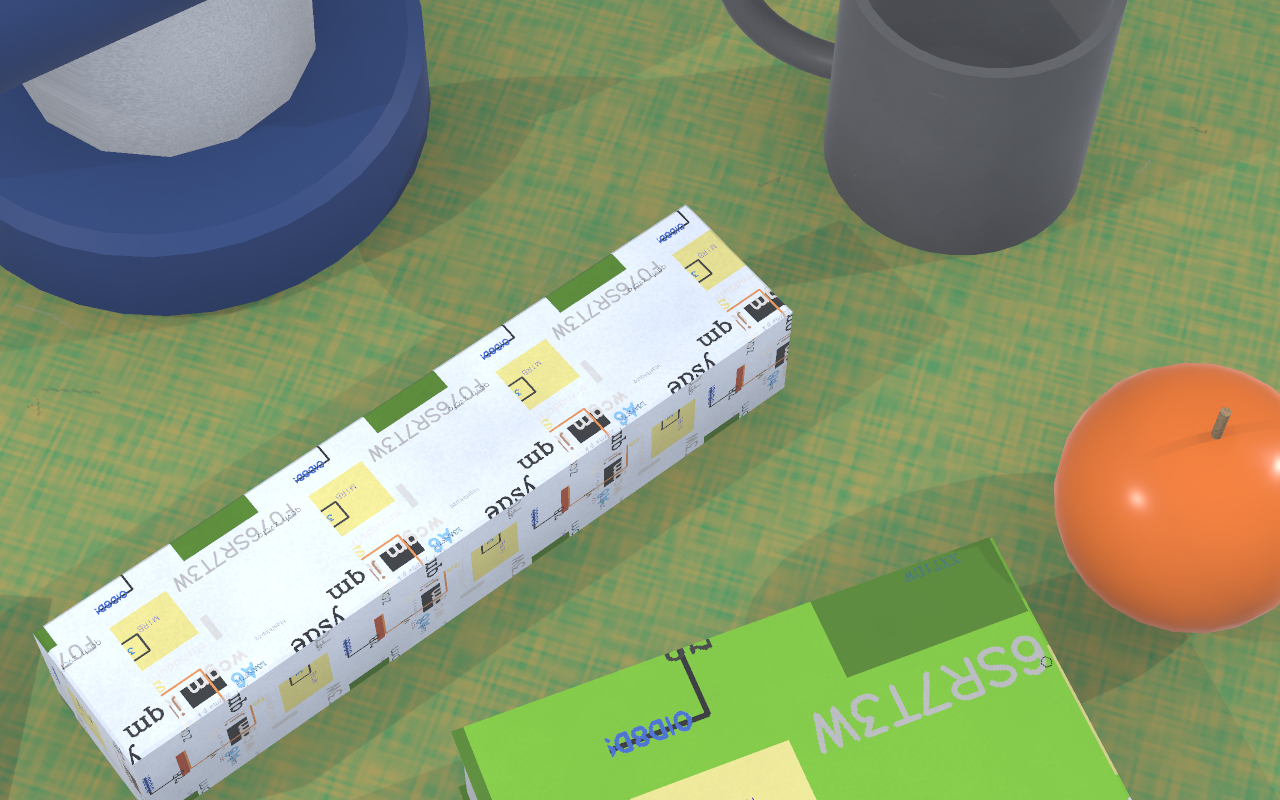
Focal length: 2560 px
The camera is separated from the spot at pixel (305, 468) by 60 centimetres.
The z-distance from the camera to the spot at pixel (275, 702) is 59 centimetres.
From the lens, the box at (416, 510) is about 60 centimetres away.
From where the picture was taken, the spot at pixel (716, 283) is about 63 centimetres away.
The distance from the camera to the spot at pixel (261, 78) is 64 centimetres.
